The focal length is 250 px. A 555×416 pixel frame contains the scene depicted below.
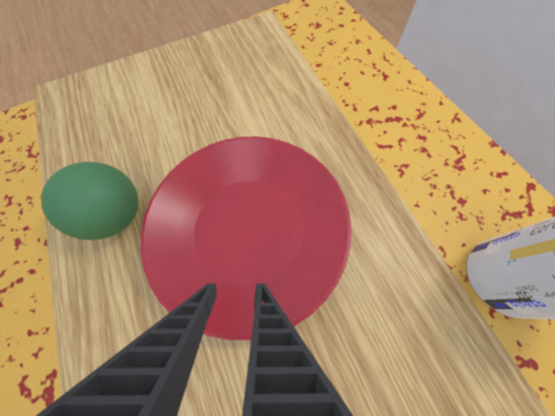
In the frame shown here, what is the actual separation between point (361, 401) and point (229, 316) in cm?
11.9

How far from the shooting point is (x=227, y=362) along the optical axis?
0.206 metres

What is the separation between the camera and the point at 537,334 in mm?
205

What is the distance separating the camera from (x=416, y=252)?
0.233m

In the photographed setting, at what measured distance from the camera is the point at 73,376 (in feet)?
0.676

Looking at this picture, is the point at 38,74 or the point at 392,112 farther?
the point at 38,74

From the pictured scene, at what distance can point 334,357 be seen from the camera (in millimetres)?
204

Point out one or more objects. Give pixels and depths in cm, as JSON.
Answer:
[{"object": "ball", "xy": [89, 200], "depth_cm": 19.6}, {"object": "plate", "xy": [246, 231], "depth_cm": 24.2}]

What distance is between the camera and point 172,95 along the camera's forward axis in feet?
1.033

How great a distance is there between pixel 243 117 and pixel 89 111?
19.1 cm

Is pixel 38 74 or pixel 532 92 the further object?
pixel 38 74

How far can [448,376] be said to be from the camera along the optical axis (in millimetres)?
197

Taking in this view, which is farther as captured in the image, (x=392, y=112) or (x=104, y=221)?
(x=392, y=112)

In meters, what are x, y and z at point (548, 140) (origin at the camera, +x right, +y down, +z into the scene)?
(0.454, -0.113, 0.423)

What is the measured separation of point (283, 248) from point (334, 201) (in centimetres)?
6.4

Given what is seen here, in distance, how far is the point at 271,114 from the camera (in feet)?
0.977

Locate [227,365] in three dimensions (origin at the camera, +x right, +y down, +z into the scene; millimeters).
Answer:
(-40, 128, 205)

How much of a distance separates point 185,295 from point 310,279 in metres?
0.106
